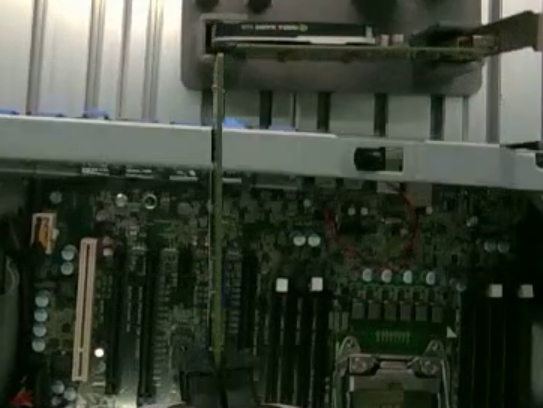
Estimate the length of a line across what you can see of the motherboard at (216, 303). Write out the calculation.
Actual size ≈ 28.2 cm
Edges: (21, 299), (462, 310)
Size in the image = sqrt((462 - 21)^2 + (310 - 299)^2) = 441 px
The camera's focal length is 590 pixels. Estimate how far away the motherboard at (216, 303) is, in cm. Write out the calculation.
Distance = focal length * actual size / size in the image = 590 * 28.2 / 441 = 37.7 cm
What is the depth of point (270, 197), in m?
0.382
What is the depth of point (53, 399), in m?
0.361
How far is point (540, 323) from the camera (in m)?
0.375
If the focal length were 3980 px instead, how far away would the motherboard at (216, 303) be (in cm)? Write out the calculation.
Distance = focal length * actual size / size in the image = 3980 * 28.2 / 441 = 254.5 cm
